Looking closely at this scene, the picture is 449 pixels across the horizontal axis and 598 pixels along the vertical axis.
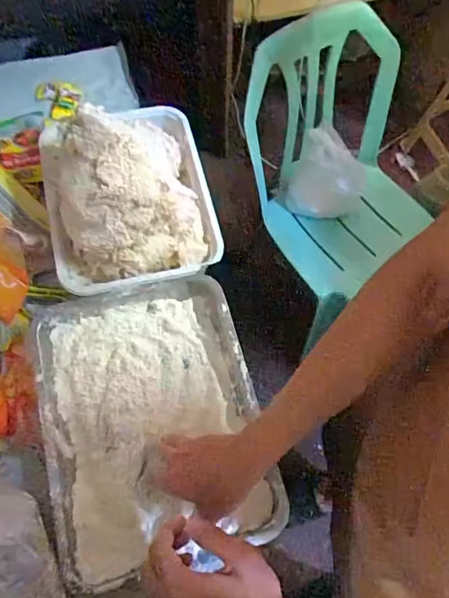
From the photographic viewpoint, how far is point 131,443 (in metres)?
0.576

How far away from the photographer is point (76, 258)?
2.197 feet

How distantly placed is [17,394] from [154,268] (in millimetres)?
245

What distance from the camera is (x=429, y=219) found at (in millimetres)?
1138

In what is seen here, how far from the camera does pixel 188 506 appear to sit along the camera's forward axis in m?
0.526

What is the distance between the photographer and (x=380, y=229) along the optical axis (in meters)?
1.142

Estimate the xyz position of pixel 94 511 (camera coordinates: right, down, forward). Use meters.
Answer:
(-0.154, 0.252, 0.550)

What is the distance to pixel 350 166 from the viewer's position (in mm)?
1039

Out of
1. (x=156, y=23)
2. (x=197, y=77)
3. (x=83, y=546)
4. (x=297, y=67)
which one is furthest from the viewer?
(x=197, y=77)

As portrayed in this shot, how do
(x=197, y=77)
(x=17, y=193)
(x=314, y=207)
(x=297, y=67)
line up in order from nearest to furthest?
(x=17, y=193) < (x=297, y=67) < (x=314, y=207) < (x=197, y=77)

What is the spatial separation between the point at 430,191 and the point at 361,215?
16.8cm

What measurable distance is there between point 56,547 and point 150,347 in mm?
262

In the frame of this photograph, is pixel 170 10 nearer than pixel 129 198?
No

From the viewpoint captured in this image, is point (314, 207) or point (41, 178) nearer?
point (41, 178)

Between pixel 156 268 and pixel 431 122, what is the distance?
139.6cm

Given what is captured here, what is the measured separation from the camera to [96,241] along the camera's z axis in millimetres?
605

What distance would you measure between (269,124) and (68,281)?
2.305ft

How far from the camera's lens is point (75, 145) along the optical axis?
22.72 inches

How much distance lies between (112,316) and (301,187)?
26.01 inches

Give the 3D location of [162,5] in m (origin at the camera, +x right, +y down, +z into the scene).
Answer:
(-0.163, -0.767, 1.213)

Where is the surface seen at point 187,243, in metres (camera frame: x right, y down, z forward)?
(-0.053, -0.079, 0.660)

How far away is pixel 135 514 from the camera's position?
54.2cm

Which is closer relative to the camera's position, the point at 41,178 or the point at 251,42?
the point at 41,178
